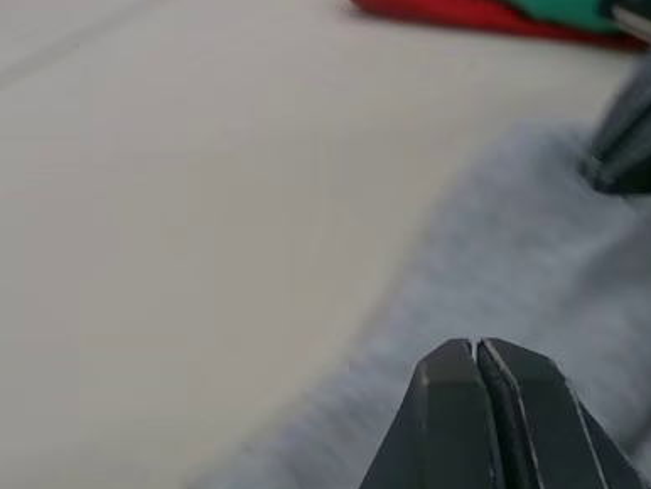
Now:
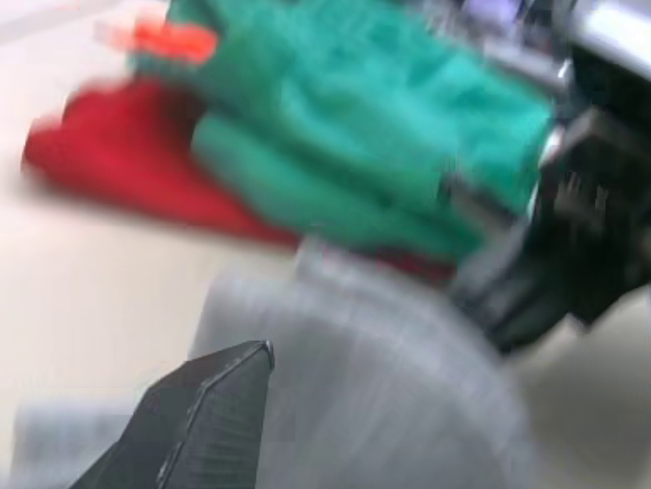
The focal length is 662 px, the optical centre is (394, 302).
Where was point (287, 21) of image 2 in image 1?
out of view
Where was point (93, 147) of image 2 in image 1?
out of view
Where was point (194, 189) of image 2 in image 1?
out of view
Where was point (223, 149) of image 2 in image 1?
out of view
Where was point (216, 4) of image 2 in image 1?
out of view
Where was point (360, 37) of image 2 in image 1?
out of view
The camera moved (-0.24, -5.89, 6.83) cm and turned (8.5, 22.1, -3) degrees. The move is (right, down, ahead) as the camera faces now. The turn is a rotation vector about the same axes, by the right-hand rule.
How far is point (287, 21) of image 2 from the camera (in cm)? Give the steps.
In image 1: out of view, so can't triangulate
Depth ~ 31.2 cm
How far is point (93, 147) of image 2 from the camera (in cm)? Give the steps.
In image 1: out of view, so can't triangulate
Depth ~ 27.2 cm
